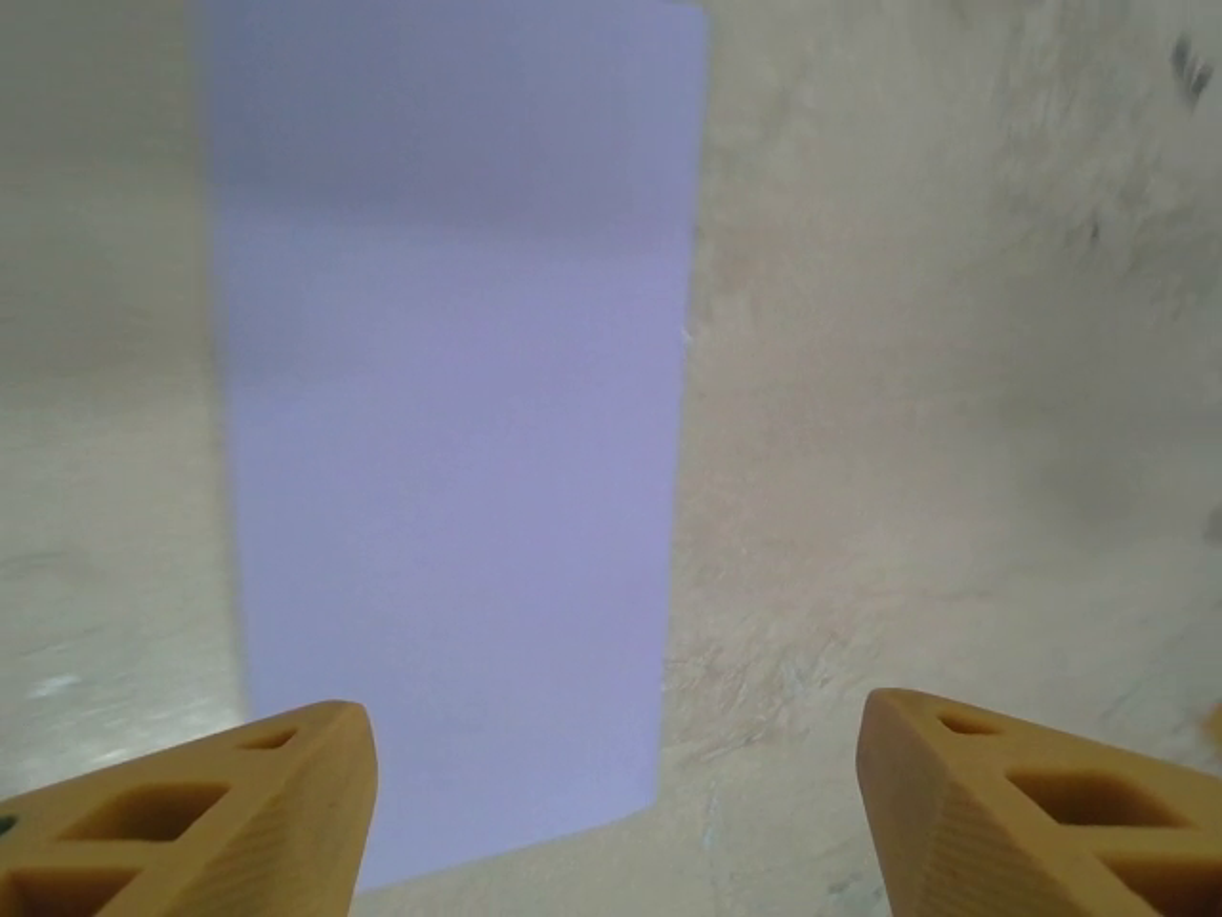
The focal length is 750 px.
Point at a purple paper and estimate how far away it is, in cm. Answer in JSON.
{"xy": [455, 180], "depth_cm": 15.3}
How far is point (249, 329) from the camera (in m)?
0.141
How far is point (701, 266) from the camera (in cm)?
18.8
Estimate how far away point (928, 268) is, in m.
0.229
